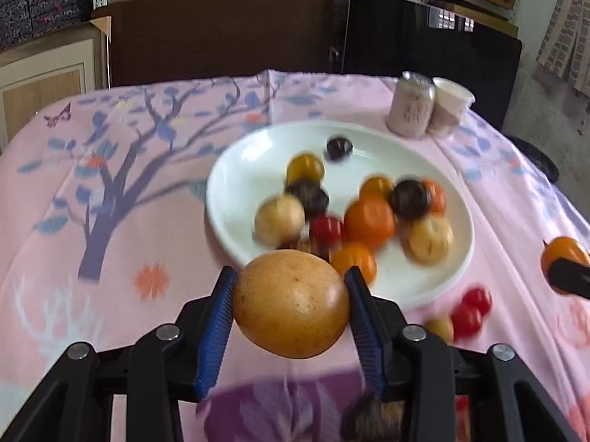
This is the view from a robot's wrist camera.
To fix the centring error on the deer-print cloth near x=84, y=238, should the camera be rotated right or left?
left
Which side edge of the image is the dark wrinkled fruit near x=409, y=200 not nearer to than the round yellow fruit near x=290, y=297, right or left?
left
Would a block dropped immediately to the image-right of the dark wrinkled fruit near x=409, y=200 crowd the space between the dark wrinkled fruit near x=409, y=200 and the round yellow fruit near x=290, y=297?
no
